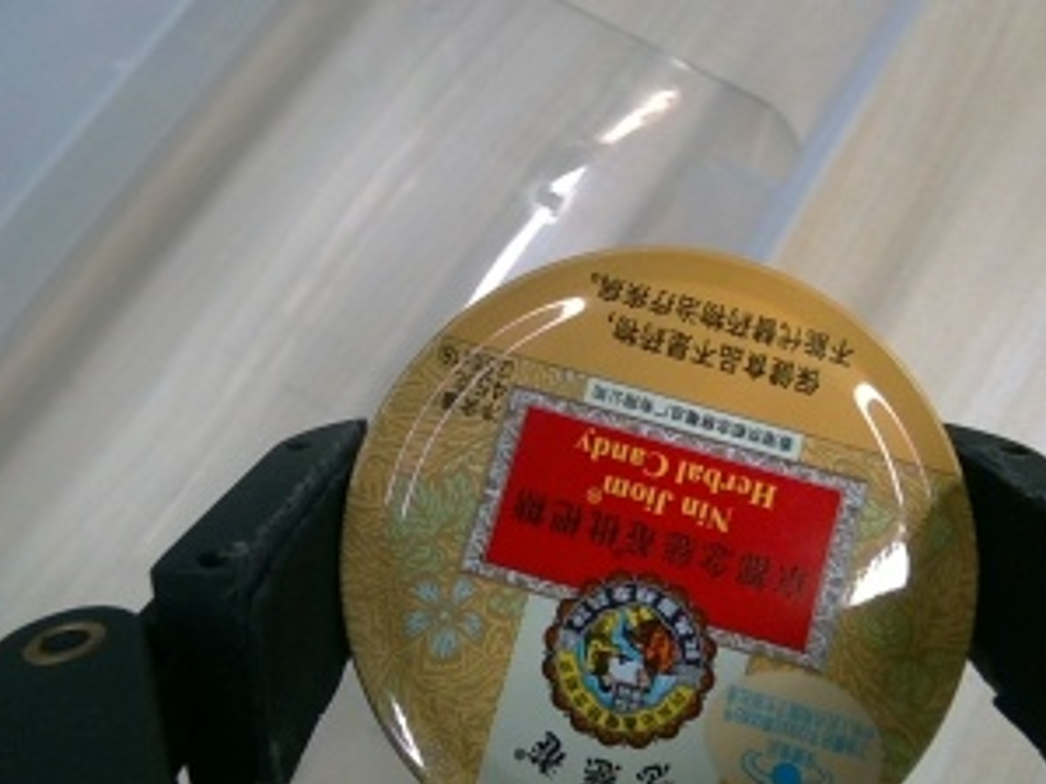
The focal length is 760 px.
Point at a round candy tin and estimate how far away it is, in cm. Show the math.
Location: (662, 565)
Edges: (344, 544), (970, 544)
Span in the image = 970 - 344 = 626 px
True span ≈ 6.6 cm
Distance from the camera = focal length * true span / span in the image = 760 * 6.6 / 626 = 8.0 cm
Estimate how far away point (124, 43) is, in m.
0.277
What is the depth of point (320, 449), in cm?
8.6
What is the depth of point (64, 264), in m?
0.256
